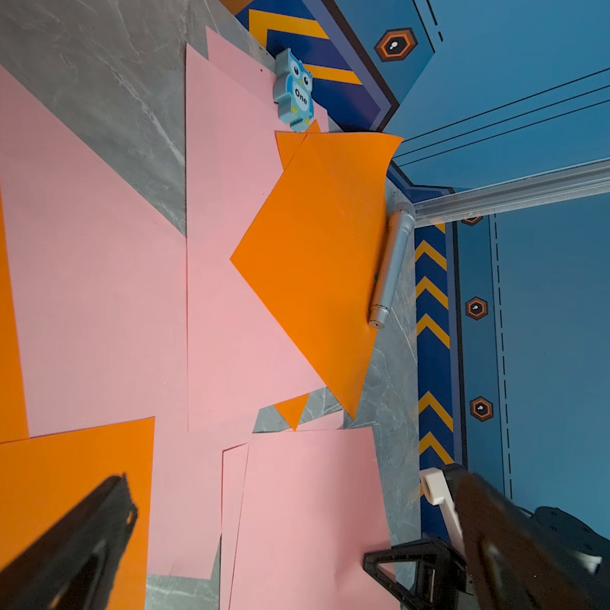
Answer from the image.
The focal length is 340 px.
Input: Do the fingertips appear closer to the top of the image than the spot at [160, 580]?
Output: yes
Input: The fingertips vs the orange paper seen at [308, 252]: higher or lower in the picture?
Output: lower
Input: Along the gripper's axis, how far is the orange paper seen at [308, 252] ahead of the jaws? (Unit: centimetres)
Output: about 33.1 cm
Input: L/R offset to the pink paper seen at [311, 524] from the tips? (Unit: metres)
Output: right: 0.018 m
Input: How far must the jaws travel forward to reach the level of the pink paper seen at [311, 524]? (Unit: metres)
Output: about 0.175 m
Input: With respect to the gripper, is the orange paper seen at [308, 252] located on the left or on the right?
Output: right
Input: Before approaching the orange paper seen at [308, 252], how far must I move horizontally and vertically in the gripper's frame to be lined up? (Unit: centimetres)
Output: right: 1.5 cm; down: 5.1 cm
